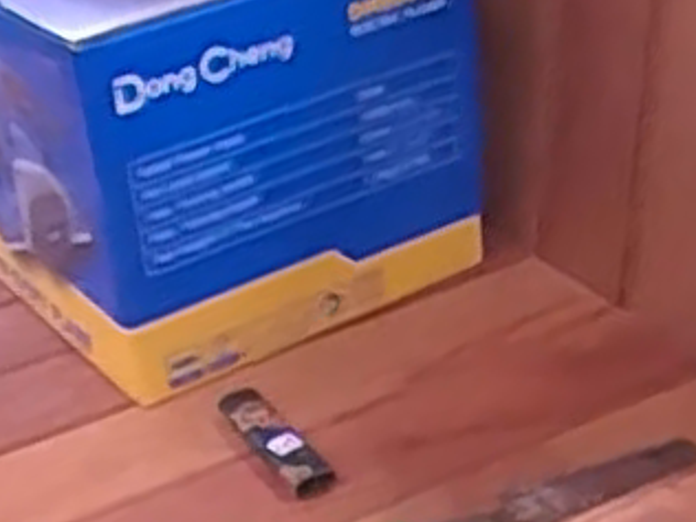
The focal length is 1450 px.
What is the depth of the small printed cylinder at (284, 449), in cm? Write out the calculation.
Edges: (230, 391), (322, 492)
True size ≈ 5.9 cm
Apparent size = √((322 - 230)² + (492 - 391)²) = 137 px
Depth = focal length × true size / apparent size = 1450 × 5.9 / 137 = 62.4 cm
